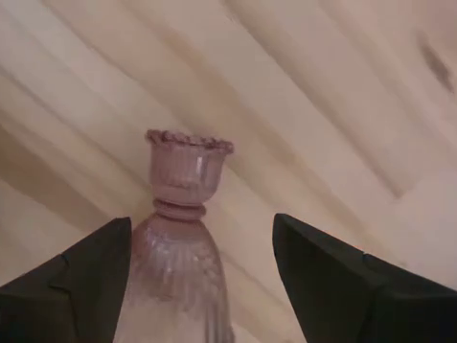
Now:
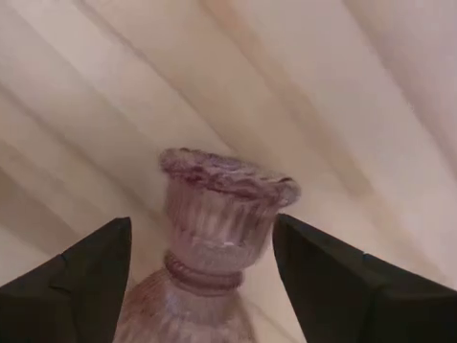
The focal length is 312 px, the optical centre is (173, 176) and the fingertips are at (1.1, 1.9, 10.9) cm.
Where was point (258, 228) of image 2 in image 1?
[212, 170]
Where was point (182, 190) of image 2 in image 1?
[160, 153]
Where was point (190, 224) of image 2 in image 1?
[166, 174]
